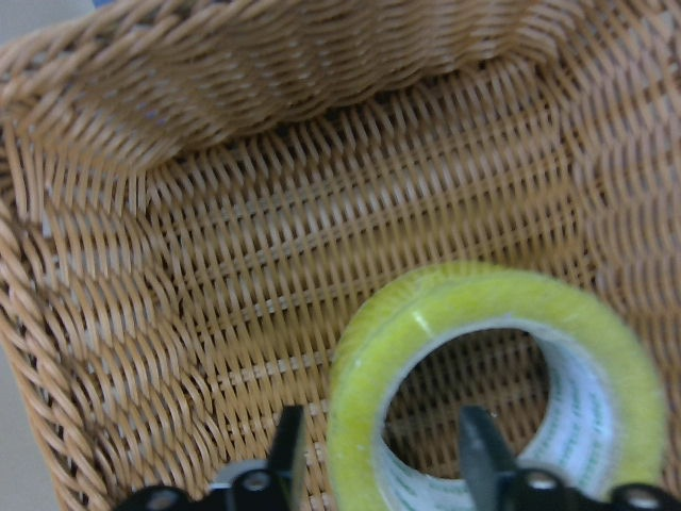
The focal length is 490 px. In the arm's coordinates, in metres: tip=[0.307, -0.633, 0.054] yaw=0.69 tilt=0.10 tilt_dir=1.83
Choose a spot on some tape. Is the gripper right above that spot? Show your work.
Tape: pixel (490, 292)
Where the gripper would land: (380, 429)
Gap right in the image ≈ 0.036 m
Gap up in the image ≈ 0.045 m
Image right, in the arm's axes = (cos(yaw), sin(yaw)) = (cos(0.69), sin(0.69)) = (0.771, 0.637)
Image up, in the arm's axes = (-sin(yaw), cos(yaw)) = (-0.637, 0.771)
Move = gap right · image right + gap up · image up = 0.036 · (0.771, 0.637) + 0.045 · (-0.637, 0.771) = (-0.001, 0.058) m
Target = tip + move = (0.307, -0.633) + (-0.001, 0.058) = (0.306, -0.575) m
Distance to move = √((-0.001)² + 0.058²) = 0.058 m
Lined up (within 0.02 m)? 0.058 ≥ 0.02, so no
